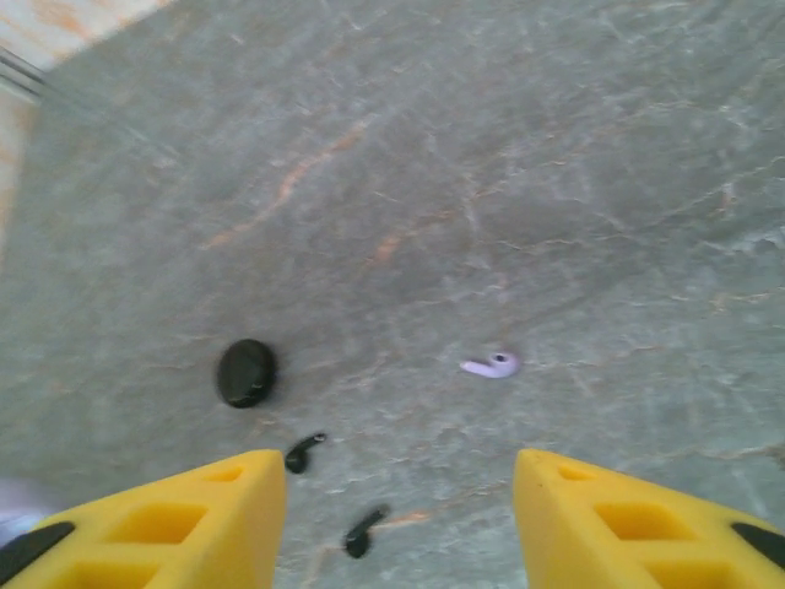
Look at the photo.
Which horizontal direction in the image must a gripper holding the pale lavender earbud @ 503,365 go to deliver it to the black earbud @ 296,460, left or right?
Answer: left
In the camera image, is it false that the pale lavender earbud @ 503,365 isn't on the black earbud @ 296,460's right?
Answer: yes
